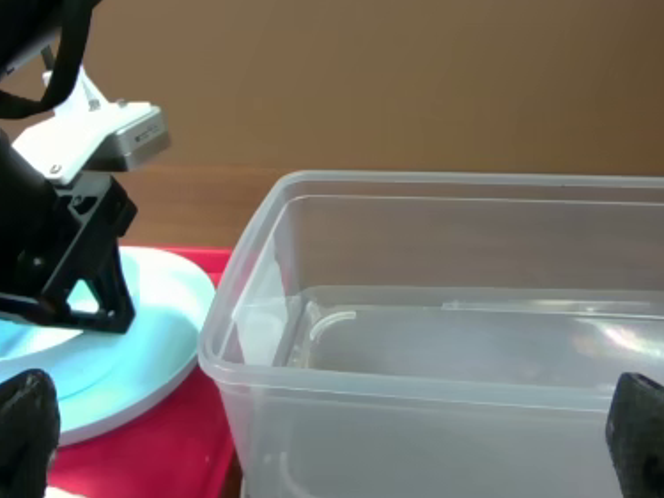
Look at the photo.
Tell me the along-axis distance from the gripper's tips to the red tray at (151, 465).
0.139 meters forward.
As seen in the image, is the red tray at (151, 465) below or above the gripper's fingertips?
The red tray at (151, 465) appears below the gripper's fingertips in the image.
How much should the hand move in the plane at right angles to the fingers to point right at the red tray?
Approximately 0.096 meters to the left and 0.185 meters down.
